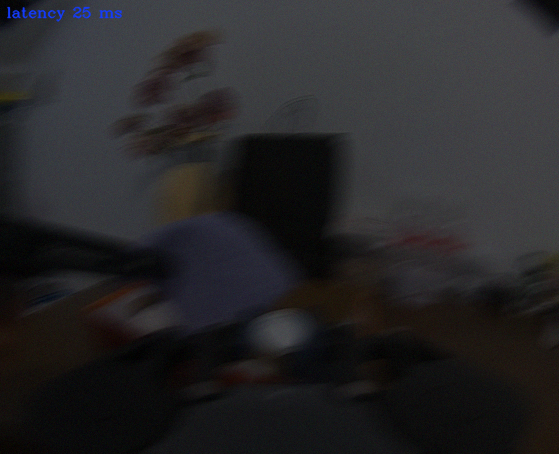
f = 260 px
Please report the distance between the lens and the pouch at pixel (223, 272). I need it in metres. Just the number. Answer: 0.192
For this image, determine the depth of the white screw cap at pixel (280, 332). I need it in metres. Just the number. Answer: 0.130
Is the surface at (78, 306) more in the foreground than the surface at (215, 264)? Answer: No
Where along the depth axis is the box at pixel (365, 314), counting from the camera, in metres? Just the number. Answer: 0.313
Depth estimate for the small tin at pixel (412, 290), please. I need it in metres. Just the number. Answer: 0.489
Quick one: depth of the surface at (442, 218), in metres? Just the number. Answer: 0.550
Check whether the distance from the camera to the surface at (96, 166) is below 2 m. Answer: Yes
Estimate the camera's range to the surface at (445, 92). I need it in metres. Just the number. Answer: 0.466
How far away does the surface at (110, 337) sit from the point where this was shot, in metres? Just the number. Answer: 0.255
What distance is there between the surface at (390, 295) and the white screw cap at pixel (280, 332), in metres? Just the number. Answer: 0.460
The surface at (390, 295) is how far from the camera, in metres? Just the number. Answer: 0.521
